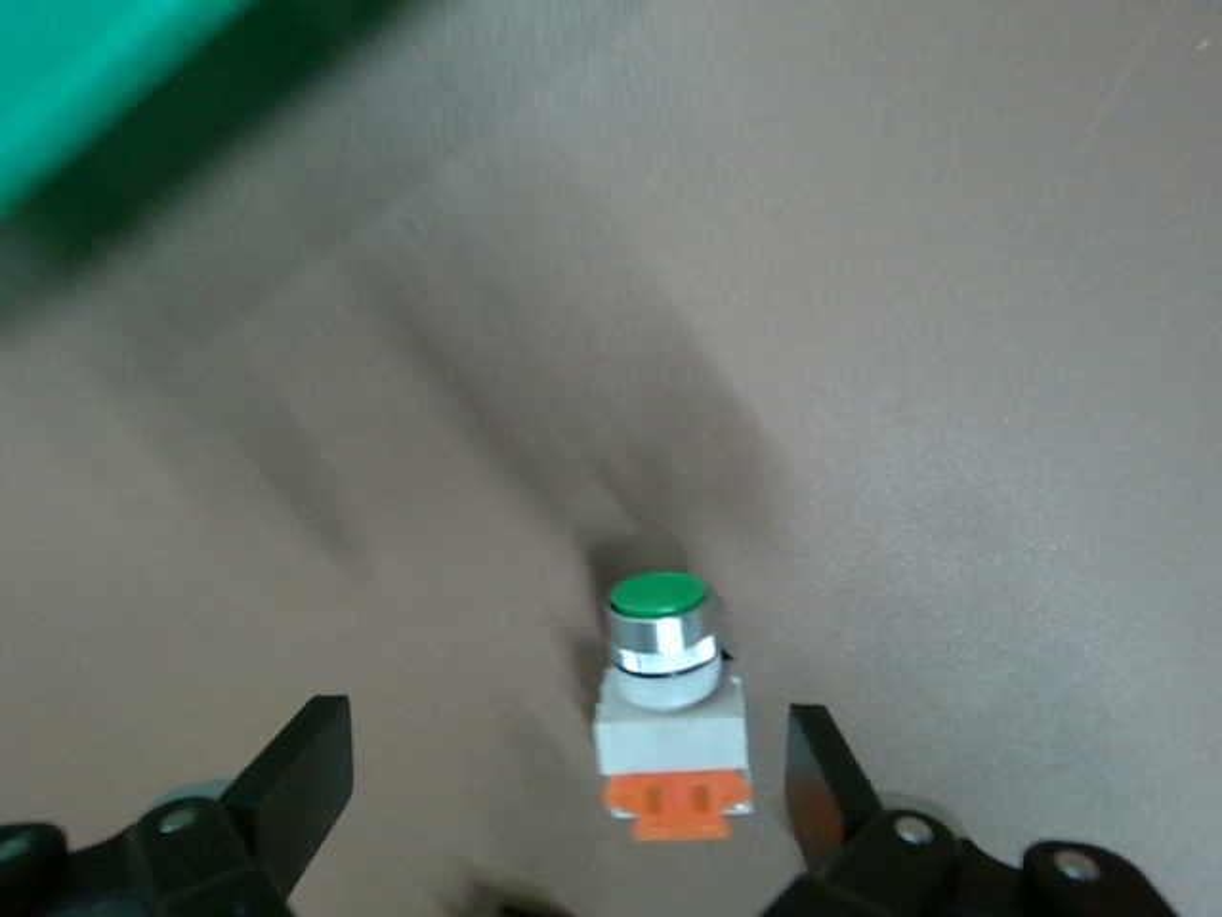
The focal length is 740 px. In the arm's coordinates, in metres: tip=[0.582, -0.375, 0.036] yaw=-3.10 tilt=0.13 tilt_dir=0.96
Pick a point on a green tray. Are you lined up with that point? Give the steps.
Green tray: pixel (96, 77)
Going straight down, the gripper lands at: (592, 660)
Offset right in the image ≈ -0.100 m
Offset up in the image ≈ 0.146 m
Image right, in the arm's axes = (cos(yaw), sin(yaw)) = (cos(-3.10), sin(-3.10)) = (-0.999, -0.042)
Image up, in the arm's axes = (-sin(yaw), cos(yaw)) = (0.042, -0.999)
Move = offset right × image right + offset up × image up = -0.100 × (-0.999, -0.042) + 0.146 × (0.042, -0.999) = (0.106, -0.142) m
Target = tip + move = (0.582, -0.375) + (0.106, -0.142) = (0.688, -0.517) m
Distance to move = √(0.106² + (-0.142)²) = 0.177 m
Lined up (within 0.02 m)? 0.177 ≥ 0.02, so no
